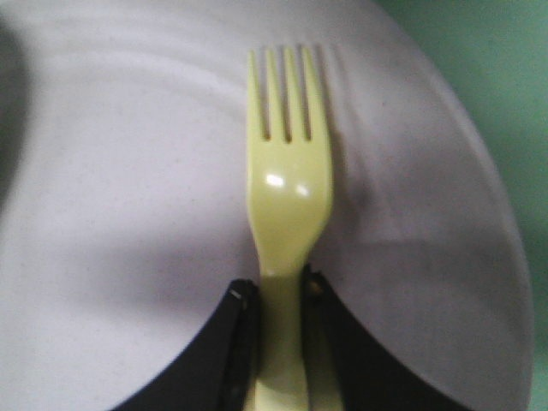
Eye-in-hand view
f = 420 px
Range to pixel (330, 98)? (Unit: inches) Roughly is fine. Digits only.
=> 5
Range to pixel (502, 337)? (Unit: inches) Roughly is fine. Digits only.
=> 4
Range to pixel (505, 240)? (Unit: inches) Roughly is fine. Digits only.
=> 4
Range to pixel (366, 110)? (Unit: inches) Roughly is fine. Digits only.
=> 4
